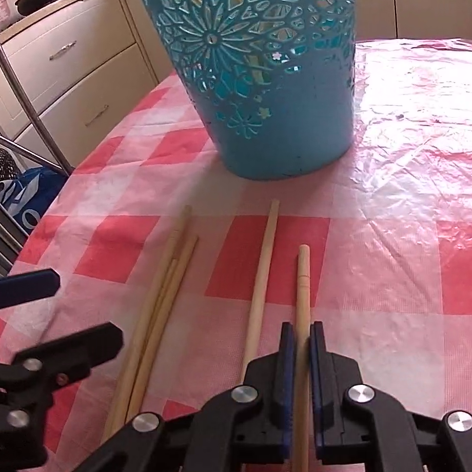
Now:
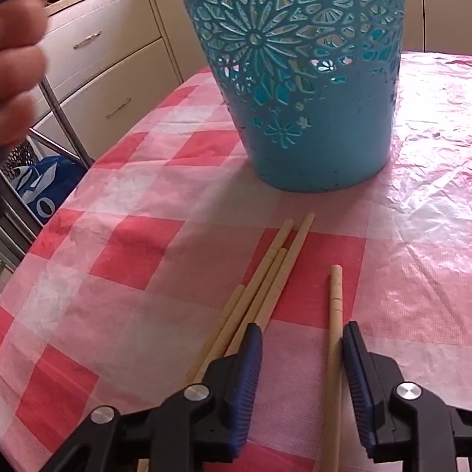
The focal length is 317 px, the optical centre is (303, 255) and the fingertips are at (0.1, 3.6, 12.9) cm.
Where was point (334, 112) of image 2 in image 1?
[292, 101]
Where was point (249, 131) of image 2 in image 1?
[215, 126]
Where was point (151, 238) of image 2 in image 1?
[129, 235]
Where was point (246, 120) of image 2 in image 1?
[211, 116]
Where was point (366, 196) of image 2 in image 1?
[329, 179]
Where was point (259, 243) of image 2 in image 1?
[229, 231]
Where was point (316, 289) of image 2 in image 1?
[284, 268]
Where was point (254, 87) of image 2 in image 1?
[215, 83]
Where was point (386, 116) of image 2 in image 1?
[344, 101]
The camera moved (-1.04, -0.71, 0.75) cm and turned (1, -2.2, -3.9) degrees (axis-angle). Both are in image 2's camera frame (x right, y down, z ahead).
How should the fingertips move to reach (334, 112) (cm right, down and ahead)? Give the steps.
Match in image 1: (292, 101)
Lens distortion: too large to triangulate
Depth by eye ≈ 14.7 cm
Right of the camera ≈ 1.6 cm
Down from the camera ≈ -7.2 cm
Offset = (right, down, depth) - fingertips = (1.6, -7.2, 14.7) - (0.1, 3.6, 12.9) = (1.5, -10.8, 1.8) cm
Between the fingers? no
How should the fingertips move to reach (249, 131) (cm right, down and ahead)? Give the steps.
Match in image 1: (215, 126)
Lens distortion: too large to triangulate
Depth by eye ≈ 17.1 cm
Right of the camera ≈ -3.1 cm
Down from the camera ≈ -7.2 cm
Offset = (right, down, depth) - fingertips = (-3.1, -7.2, 17.1) - (0.1, 3.6, 12.9) = (-3.2, -10.8, 4.2) cm
Between the fingers? no
